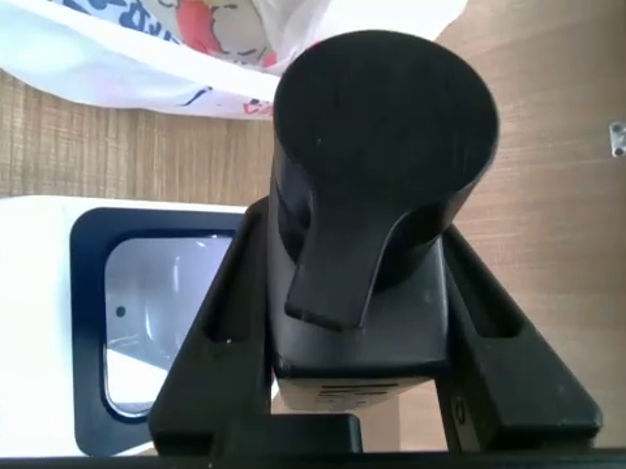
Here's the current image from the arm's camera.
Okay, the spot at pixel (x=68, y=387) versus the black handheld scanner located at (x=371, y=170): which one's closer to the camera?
The black handheld scanner located at (x=371, y=170).

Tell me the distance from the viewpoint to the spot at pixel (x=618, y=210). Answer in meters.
About 0.378 meters.

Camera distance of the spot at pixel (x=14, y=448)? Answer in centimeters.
About 12.9 centimeters.

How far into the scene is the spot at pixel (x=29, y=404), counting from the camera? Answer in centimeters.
About 12.7 centimeters.

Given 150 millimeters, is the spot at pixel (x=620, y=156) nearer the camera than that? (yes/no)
No.

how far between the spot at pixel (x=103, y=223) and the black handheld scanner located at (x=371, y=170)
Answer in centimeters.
About 10.3 centimeters.

